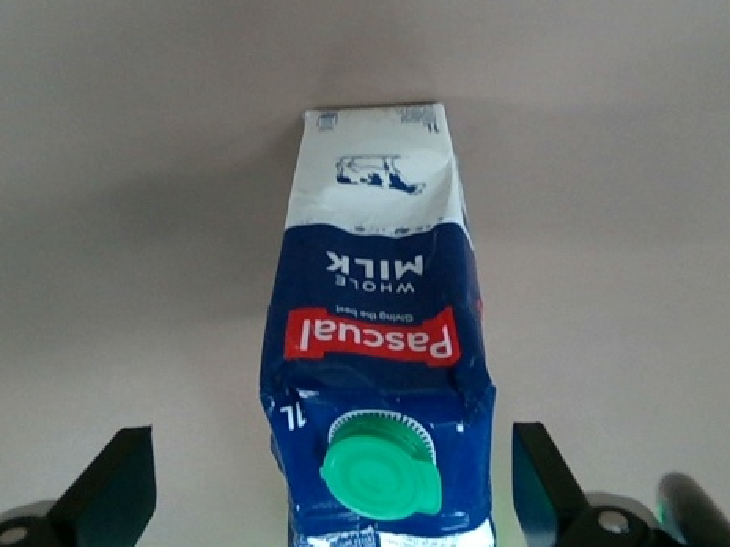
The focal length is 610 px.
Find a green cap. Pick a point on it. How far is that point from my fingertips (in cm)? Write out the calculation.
Where the fingertips would meet: pixel (333, 434), depth ≈ 16.4 cm
Green cap: pixel (376, 466), depth ≈ 17.3 cm
Ahead = object depth − fingertip depth = 17.3 − 16.4 = 0.9 cm
Right of the fingertips ≈ 1.2 cm
Down from the fingertips ≈ 1.2 cm
Total distance = √(ahead² + right² + down²) = √(0.9² + 1.2² + 1.2²) = 1.9 cm
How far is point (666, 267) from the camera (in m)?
0.392
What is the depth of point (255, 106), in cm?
33.1
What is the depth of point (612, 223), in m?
0.373
